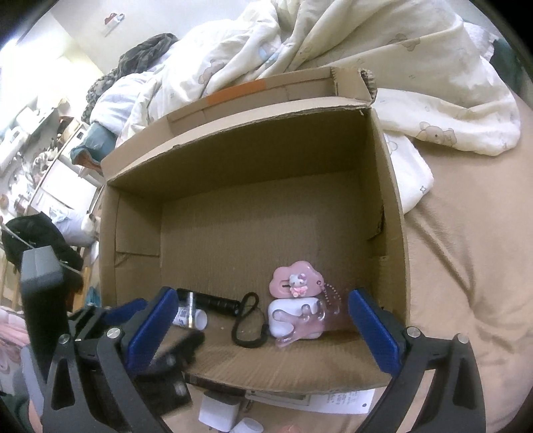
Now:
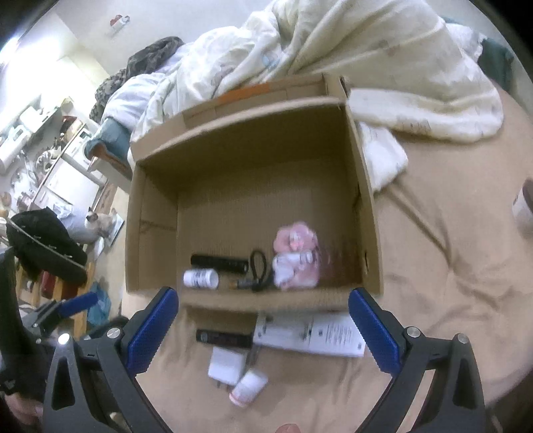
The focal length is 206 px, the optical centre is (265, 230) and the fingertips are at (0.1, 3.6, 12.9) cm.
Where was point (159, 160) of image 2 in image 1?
[135, 177]
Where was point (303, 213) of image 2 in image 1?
[308, 246]
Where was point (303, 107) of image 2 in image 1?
[310, 110]
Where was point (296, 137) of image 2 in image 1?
[301, 150]
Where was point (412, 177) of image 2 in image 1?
[437, 199]
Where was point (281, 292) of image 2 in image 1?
[279, 350]
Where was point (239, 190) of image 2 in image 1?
[230, 213]
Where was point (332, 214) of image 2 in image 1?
[344, 249]
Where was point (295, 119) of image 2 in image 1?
[300, 125]
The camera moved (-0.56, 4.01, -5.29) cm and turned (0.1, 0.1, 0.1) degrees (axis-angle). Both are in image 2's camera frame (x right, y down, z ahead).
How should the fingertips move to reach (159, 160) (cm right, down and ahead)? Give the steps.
Same point in image 1: (135, 177)
Lens distortion: too large to triangulate
Estimated depth ~ 24.8 cm
Right of the camera ~ -14.8 cm
Down from the camera ~ -9.8 cm
From the fingertips = (right, down, depth) - fingertips = (-14.8, -9.8, 24.8) - (0.1, 3.6, 12.9) = (-14.9, -13.4, 11.9) cm
Between the fingers? no
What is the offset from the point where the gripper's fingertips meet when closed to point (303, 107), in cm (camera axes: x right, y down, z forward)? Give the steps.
Same point in image 1: (310, 110)
Lens distortion: too large to triangulate
Estimated depth ~ 17.6 cm
Right of the camera ~ 3.8 cm
Down from the camera ~ -12.3 cm
From the fingertips = (right, down, depth) - fingertips = (3.8, -12.3, 17.6) - (0.1, 3.6, 12.9) = (3.7, -15.9, 4.7) cm
Between the fingers? no
